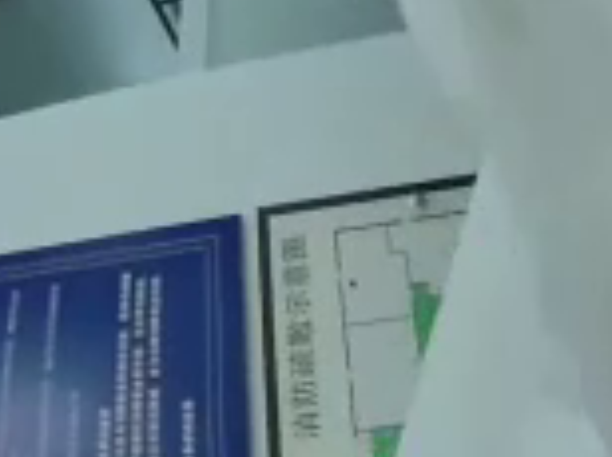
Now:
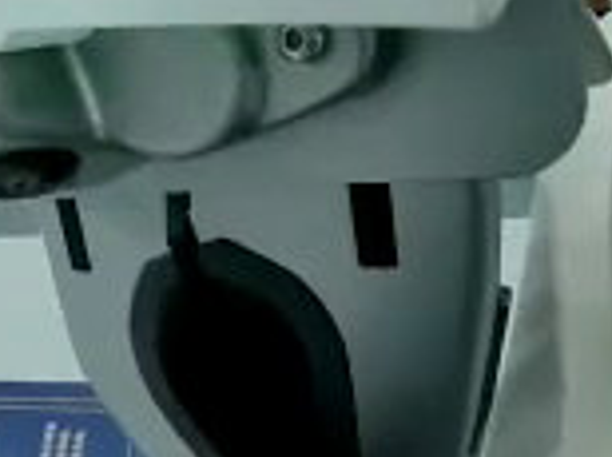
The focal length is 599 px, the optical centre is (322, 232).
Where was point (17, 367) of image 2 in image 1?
[84, 229]
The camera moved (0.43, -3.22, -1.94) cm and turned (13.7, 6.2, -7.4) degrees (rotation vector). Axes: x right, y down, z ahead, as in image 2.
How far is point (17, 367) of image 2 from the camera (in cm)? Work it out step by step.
Match in image 1: (84, 229)
Lens distortion: too large to triangulate
Depth by eye: about 40.8 cm
